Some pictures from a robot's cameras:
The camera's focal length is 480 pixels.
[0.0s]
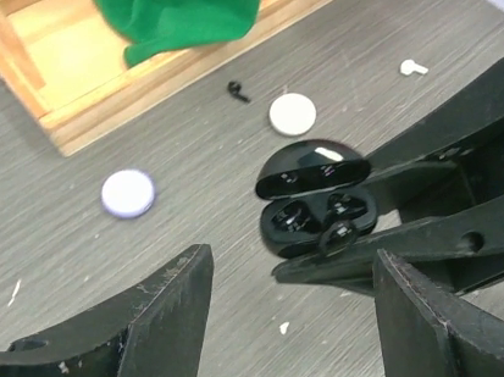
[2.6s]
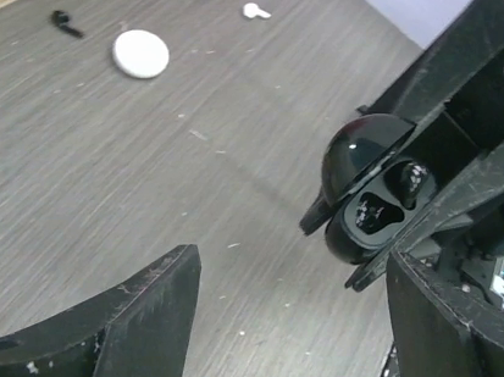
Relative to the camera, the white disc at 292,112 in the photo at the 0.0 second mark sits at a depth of 20.4 inches.
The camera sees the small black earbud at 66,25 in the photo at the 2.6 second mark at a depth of 18.2 inches.
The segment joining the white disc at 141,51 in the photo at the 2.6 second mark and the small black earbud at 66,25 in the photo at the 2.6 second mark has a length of 2.8 inches.
